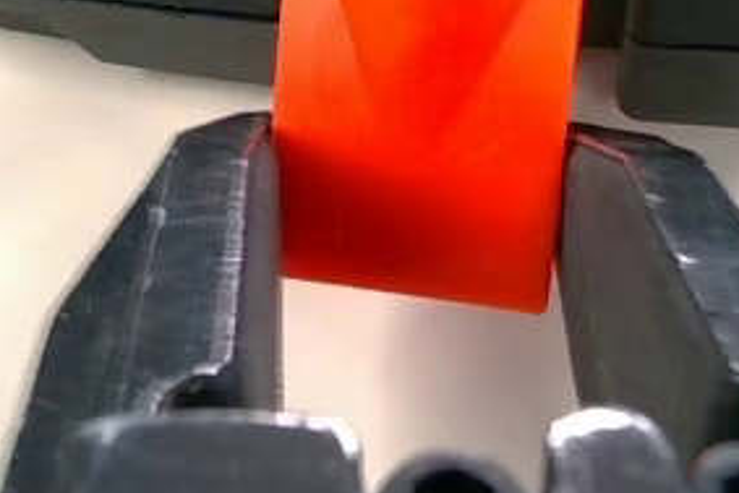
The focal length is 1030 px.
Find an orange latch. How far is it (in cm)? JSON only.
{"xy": [434, 110], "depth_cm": 10.2}
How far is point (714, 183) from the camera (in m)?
0.090
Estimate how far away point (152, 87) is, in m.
0.154
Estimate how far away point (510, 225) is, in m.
0.103
